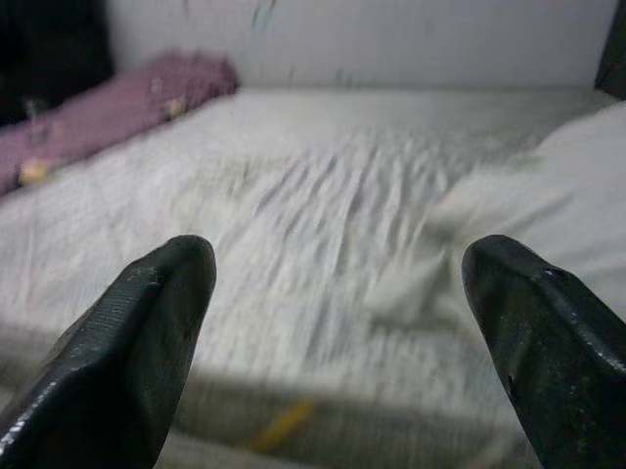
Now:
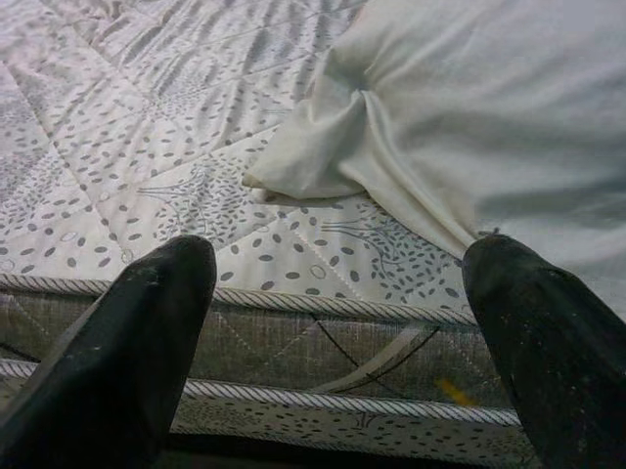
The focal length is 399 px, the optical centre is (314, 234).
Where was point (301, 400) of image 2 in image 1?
out of view
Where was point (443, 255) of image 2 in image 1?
hidden
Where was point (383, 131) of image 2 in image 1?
hidden
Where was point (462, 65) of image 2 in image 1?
[527, 237]
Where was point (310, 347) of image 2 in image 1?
[413, 443]
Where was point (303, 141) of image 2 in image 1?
[405, 279]
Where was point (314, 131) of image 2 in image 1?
[414, 273]
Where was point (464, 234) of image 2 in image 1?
hidden
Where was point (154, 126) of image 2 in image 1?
[282, 259]
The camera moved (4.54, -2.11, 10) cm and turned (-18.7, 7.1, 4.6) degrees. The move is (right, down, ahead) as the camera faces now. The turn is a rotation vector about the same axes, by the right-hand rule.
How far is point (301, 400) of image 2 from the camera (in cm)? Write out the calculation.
Same point in image 1: out of view, so can't triangulate
Estimated depth ~ 26.1 cm
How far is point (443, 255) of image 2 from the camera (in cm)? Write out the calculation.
Same point in image 1: hidden, so can't triangulate
Estimated depth ~ 26.5 cm
